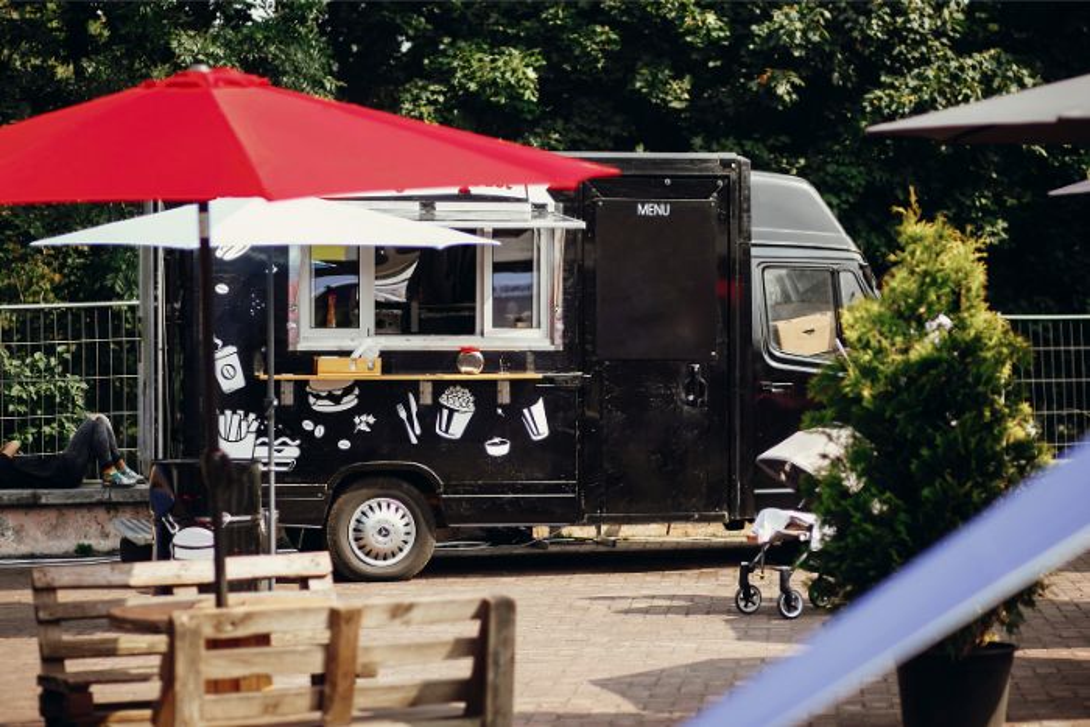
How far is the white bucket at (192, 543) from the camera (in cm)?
1200.8
